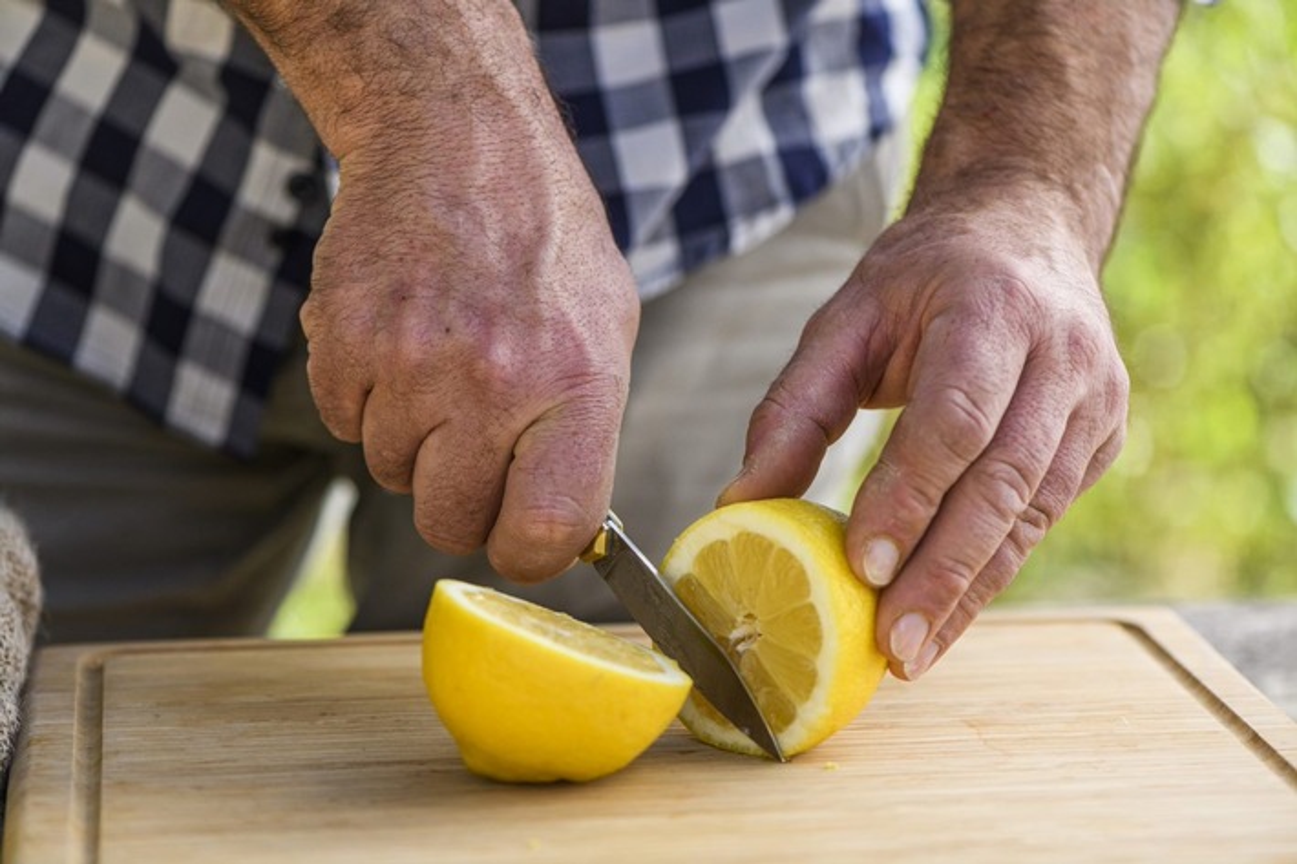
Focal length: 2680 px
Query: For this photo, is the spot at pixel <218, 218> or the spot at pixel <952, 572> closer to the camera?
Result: The spot at pixel <952, 572>
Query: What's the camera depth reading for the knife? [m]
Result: 0.688 m
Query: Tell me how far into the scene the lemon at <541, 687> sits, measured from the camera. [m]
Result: 0.640 m
